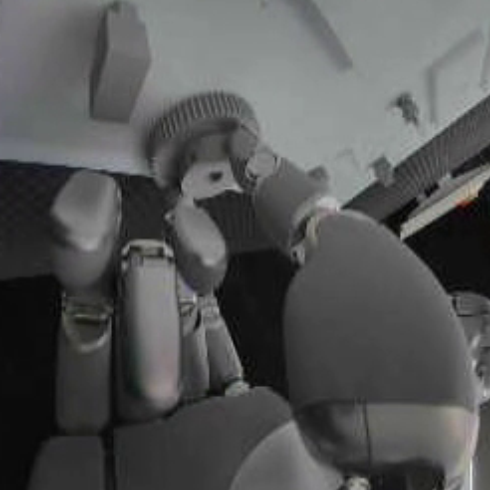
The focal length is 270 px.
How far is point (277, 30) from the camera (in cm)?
9.8
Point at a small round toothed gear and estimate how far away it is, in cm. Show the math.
Position in the image: (212, 112)
Opposite edges: (150, 161), (246, 100)
Apparent span = √((246 − 150)² + (161 − 100)²) = 114 px
Actual span ≈ 5.1 cm
Distance = focal length × actual span / apparent span = 270 × 5.1 / 114 = 12.1 cm
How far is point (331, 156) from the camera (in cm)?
22.3
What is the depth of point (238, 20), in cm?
8.8
